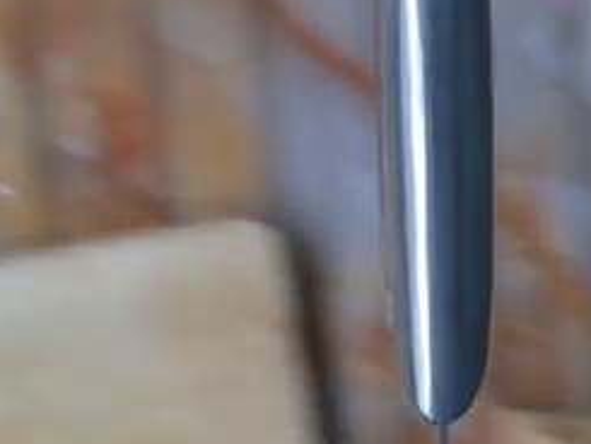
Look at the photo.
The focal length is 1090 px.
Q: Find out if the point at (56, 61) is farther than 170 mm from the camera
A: yep
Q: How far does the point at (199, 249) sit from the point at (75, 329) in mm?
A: 51 mm
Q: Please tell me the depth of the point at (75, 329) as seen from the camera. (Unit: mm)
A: 405 mm
